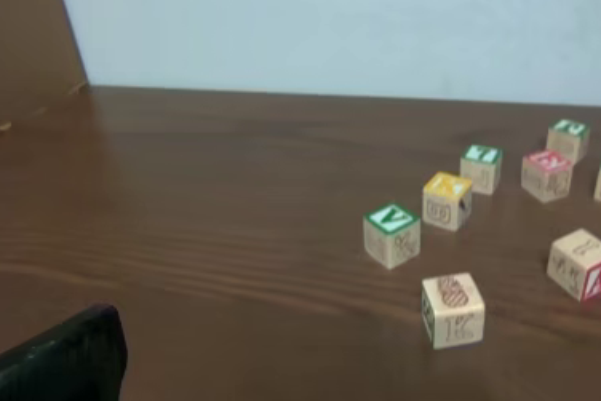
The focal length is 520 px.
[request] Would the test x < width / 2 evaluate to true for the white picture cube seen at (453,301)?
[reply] no
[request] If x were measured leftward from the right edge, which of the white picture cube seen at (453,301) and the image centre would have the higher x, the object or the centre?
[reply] the centre
